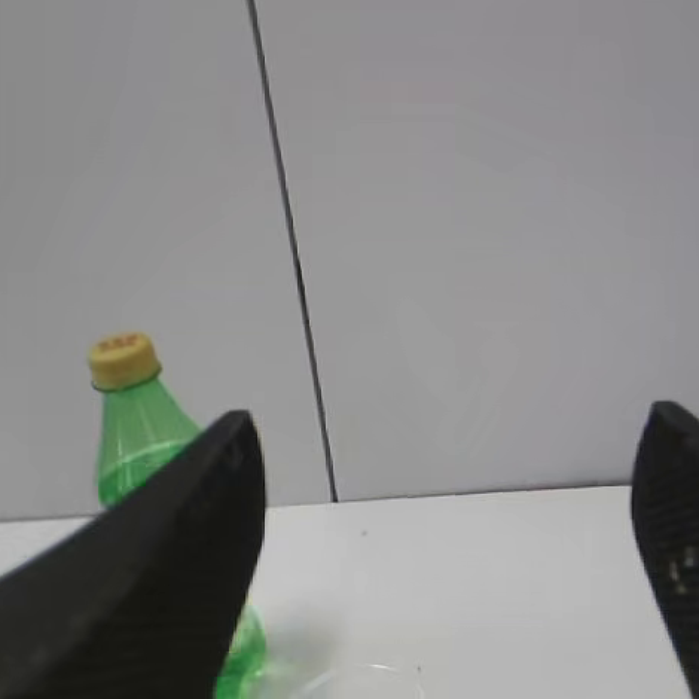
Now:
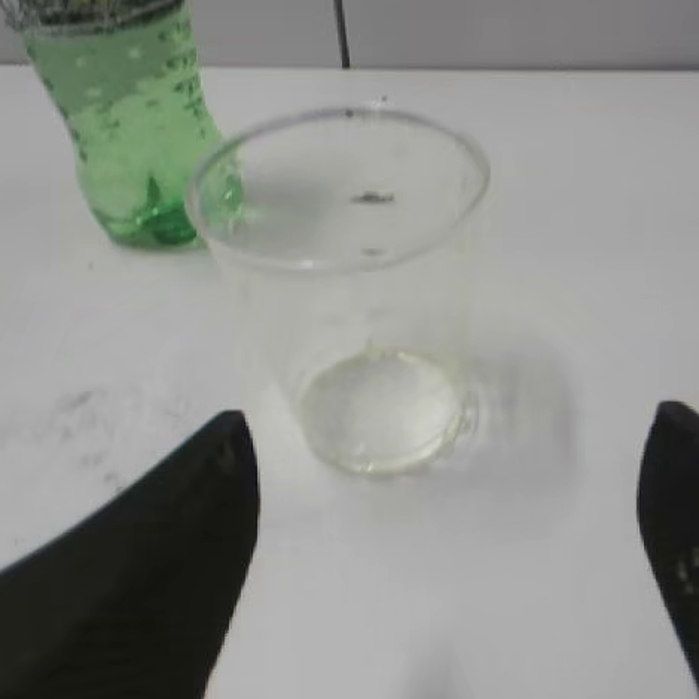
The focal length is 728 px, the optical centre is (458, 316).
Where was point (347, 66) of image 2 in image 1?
[335, 499]
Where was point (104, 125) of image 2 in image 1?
hidden
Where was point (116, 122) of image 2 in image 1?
hidden
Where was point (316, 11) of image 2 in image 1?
[311, 473]
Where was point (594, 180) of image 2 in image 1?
[519, 611]
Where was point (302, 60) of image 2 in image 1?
[301, 503]
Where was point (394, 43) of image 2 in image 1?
[369, 488]
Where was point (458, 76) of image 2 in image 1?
[417, 506]
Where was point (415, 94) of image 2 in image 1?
[387, 529]
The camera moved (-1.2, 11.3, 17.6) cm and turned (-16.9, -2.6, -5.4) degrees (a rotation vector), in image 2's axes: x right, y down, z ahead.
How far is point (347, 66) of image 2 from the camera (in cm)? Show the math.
Same point in image 1: (335, 499)
Lens distortion: small
With the camera's turn undone = (335, 499) rotated by (16.9, 2.6, 5.4) degrees = (366, 270)
Disparity in y = 270 - 66 = 204 px
Pixels from centre = 270 - 316 = -46 px
Depth = (focal length * move down - pixels from centre * move ahead) / disparity = (728 * 11.3 - (-46) * 17.6) / 204 = (8226.4 - (-809.6)) / 204 = 9036 / 204 = 44.3 cm
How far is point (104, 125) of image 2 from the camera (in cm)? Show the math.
Same point in image 1: hidden, so can't triangulate
Depth ~ 27.1 cm
